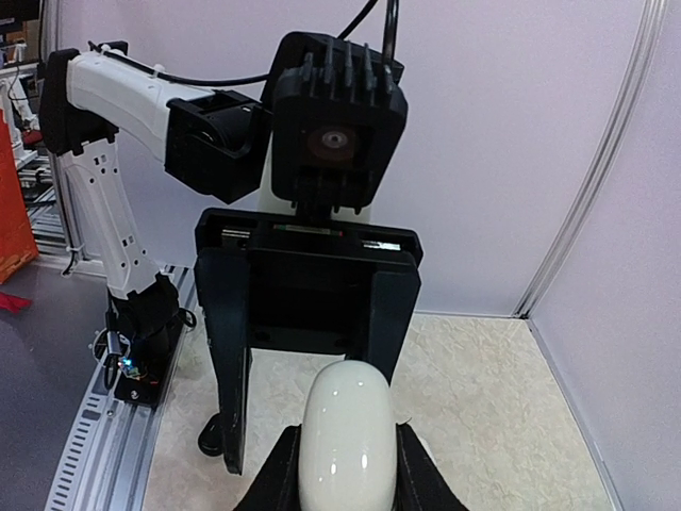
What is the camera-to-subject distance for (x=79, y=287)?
572 millimetres

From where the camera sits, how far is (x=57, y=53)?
0.242m

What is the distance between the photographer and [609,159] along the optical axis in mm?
566

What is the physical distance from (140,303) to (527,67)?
0.677m

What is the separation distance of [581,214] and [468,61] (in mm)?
402

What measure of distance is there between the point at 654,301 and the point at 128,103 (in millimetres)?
754

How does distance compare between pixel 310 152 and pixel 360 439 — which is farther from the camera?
pixel 310 152

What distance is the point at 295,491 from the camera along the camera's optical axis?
0.069 m

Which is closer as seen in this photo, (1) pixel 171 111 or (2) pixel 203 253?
(2) pixel 203 253

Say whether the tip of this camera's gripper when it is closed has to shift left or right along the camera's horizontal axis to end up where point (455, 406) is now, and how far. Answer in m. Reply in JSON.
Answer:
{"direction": "right", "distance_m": 0.186}

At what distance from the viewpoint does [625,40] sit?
0.450 meters

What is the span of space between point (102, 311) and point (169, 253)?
0.186 meters

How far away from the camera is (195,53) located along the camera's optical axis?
461 mm

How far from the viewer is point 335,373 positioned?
0.278 feet

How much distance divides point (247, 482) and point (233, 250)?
0.386m

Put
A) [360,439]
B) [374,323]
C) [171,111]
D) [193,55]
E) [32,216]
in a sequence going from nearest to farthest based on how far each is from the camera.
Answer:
[360,439], [374,323], [171,111], [193,55], [32,216]

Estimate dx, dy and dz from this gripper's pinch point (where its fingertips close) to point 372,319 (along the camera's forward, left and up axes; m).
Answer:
(0.038, -0.010, 0.029)

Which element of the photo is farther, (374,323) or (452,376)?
(452,376)

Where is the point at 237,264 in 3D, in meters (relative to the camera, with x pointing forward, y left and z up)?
(0.133, 0.039, -0.004)

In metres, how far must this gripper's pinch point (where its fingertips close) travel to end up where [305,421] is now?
0.023

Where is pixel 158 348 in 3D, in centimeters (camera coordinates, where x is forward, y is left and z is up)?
(46.9, 26.7, -13.7)

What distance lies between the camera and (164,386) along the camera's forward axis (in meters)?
0.467

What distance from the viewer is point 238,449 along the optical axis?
0.104 meters

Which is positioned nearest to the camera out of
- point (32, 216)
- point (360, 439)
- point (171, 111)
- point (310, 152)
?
point (360, 439)

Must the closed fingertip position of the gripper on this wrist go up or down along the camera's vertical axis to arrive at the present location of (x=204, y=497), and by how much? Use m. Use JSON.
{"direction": "down", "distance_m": 0.244}

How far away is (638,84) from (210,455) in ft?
3.072

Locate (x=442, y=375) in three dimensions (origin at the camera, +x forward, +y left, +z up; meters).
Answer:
(0.594, -0.174, -0.211)
